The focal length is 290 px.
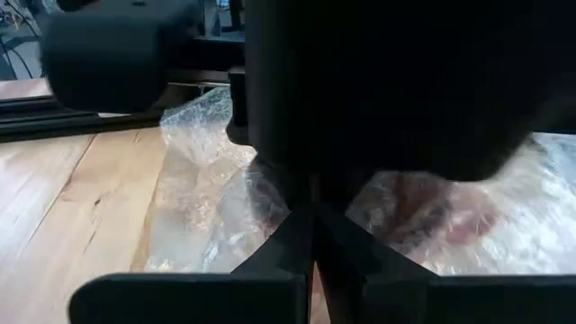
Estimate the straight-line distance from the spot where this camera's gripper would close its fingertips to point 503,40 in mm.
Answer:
77

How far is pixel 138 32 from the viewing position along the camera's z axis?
0.291 ft

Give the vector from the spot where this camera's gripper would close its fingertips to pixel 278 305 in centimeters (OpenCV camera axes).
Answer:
(-1.2, -0.2, -7.4)

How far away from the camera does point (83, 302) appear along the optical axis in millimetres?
35

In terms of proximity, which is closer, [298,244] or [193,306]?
[193,306]

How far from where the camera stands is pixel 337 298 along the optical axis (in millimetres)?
77

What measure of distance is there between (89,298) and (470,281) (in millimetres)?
46

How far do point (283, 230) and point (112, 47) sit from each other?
7.6 cm

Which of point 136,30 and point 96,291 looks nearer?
point 96,291

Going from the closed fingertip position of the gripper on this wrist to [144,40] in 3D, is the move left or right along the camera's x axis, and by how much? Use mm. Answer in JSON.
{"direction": "left", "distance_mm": 55}

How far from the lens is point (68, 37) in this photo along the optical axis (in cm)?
8.7

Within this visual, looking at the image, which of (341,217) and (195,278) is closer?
(195,278)

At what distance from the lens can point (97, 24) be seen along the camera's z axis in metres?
0.087

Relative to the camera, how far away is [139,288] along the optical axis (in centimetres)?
3.4

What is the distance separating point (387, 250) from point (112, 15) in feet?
0.339

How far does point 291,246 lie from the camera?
7.0 cm

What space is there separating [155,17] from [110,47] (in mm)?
16

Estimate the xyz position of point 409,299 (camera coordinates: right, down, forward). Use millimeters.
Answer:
(17, 19, 41)

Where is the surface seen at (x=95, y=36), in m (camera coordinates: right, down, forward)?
(-0.059, -0.039, 0.087)

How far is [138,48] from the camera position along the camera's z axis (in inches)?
3.51

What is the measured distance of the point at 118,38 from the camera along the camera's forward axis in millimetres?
88

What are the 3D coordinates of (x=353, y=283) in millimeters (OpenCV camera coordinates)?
(14, 26, 64)
